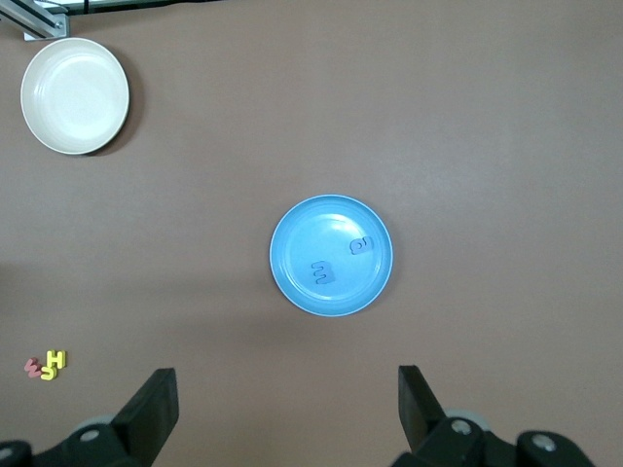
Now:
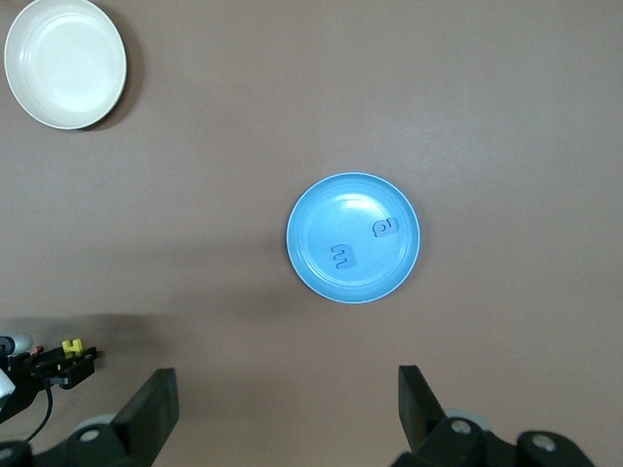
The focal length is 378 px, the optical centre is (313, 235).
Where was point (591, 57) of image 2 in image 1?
[542, 94]
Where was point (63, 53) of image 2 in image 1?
[73, 87]
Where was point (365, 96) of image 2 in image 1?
[342, 127]
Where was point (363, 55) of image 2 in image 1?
[340, 91]
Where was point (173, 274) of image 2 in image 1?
[165, 289]
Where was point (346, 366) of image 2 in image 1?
[325, 378]
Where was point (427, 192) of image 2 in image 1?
[400, 213]
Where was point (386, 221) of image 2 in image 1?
[362, 239]
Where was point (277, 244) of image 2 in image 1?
[262, 261]
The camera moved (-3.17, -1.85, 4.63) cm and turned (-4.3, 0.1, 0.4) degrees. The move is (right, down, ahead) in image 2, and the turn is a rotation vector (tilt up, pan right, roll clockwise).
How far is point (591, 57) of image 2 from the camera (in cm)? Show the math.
Match in image 1: (542, 94)
Lens distortion: small
Corrected for the turn = (542, 94) rotated by (4.3, -0.1, -0.4) degrees = (547, 59)
Shift in x = 547 - 591 = -44 px
Pixels from centre = 547 - 313 = 234 px
Depth = (focal length · move right - pixels from centre · move ahead) / shift = (378 · (-3.17) - 234 · 4.63) / (-44) = (-1198.26 - 1083.42) / (-44) = -2281.68 / (-44) = 51.9 cm
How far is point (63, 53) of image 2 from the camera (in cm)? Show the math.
Match in image 1: (73, 87)
Lens distortion: small
Corrected for the turn = (73, 87) rotated by (4.3, -0.1, -0.4) degrees = (63, 55)
Shift in y = 55 - 53 = 2 px, too small to triangulate
Estimated depth ≈ 59.2 cm
